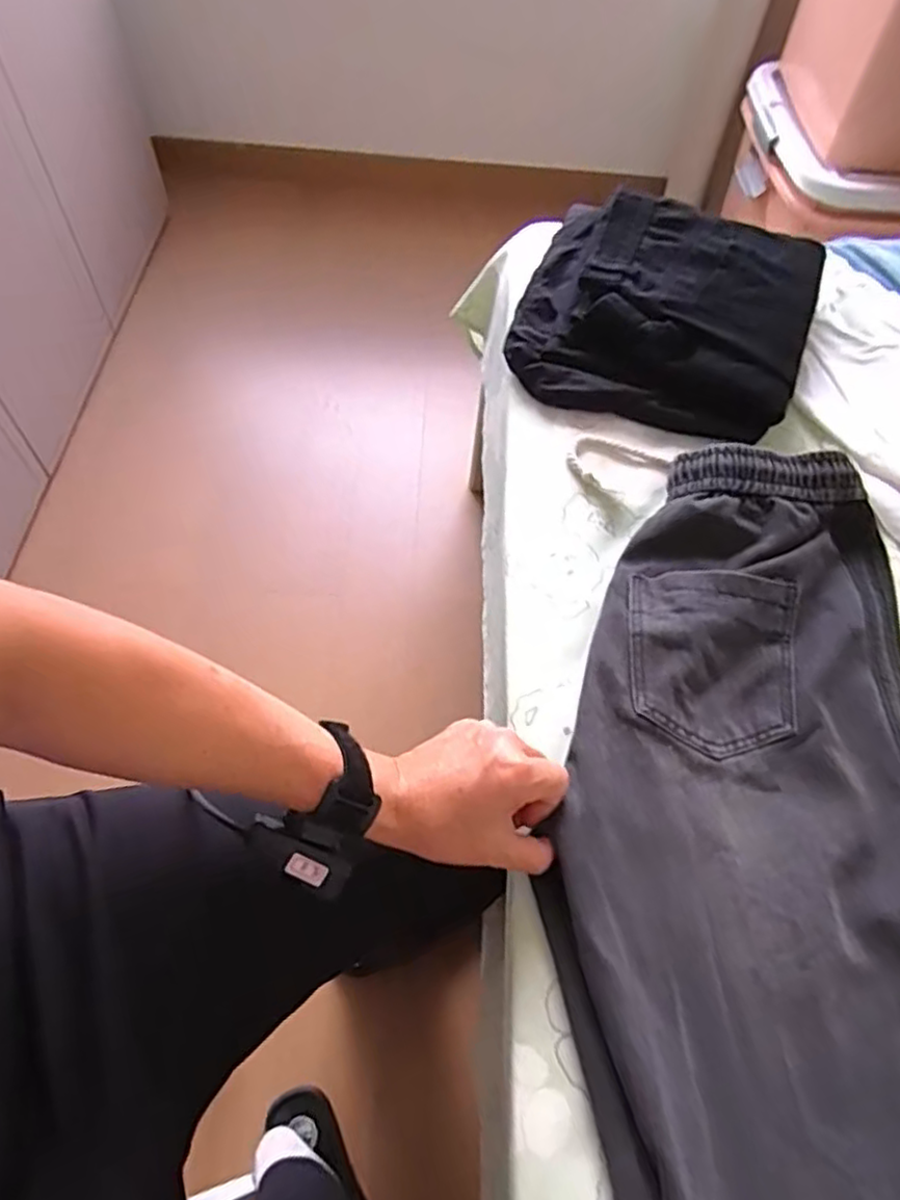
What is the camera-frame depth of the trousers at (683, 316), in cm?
76.0
